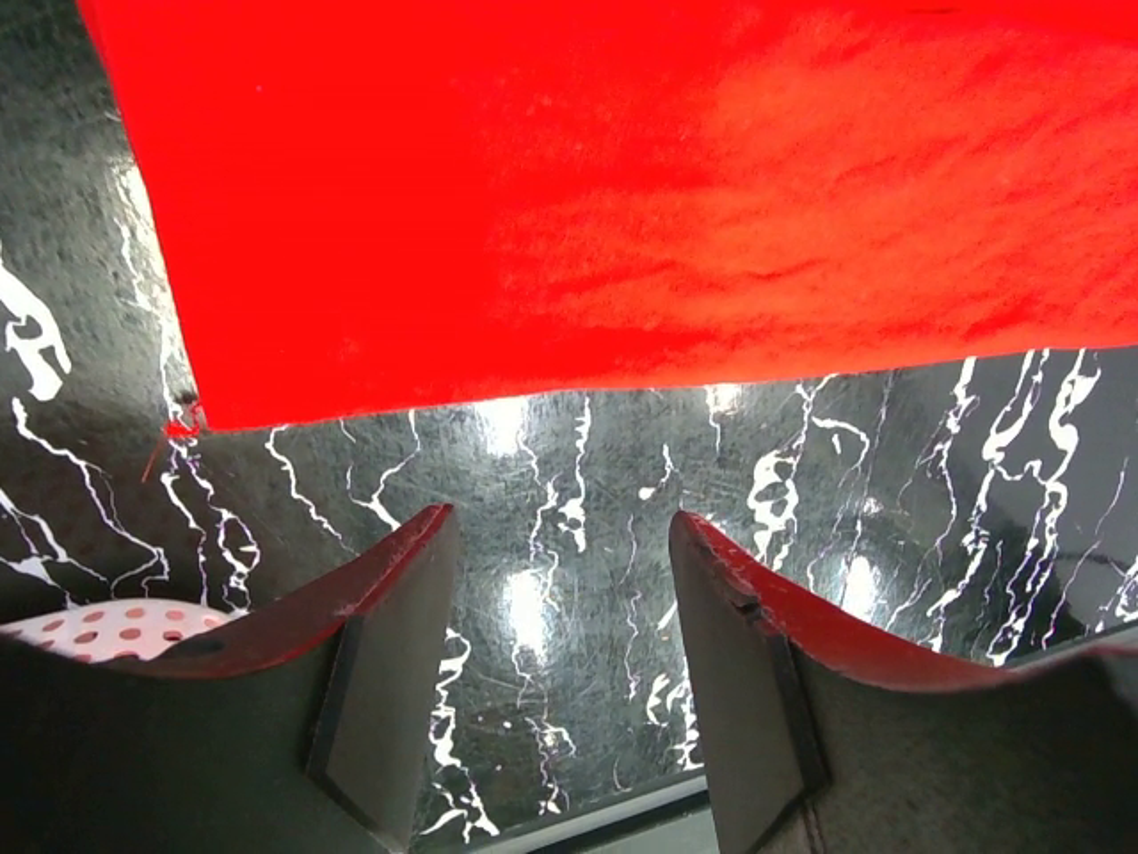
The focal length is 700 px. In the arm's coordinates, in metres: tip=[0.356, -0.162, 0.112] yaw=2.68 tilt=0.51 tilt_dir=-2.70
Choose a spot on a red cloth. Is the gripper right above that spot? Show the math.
Red cloth: pixel (436, 200)
Spot straight below the gripper: (471, 367)
Error right in the picture ≈ -0.007 m
Error up in the picture ≈ 0.053 m
Picture right, in the arm's axes = (cos(yaw), sin(yaw)) = (cos(2.68), sin(2.68)) = (-0.895, 0.445)
Picture up, in the arm's axes = (-sin(yaw), cos(yaw)) = (-0.445, -0.895)
Move = error right × picture right + error up × picture up = -0.007 × (-0.895, 0.445) + 0.053 × (-0.445, -0.895) = (-0.017, -0.051) m
New position = tip + move = (0.356, -0.162) + (-0.017, -0.051) = (0.339, -0.213) m
Distance to move = √((-0.017)² + (-0.051)²) = 0.054 m
Lined up (within 0.02 m)? 0.054 ≥ 0.02, so no
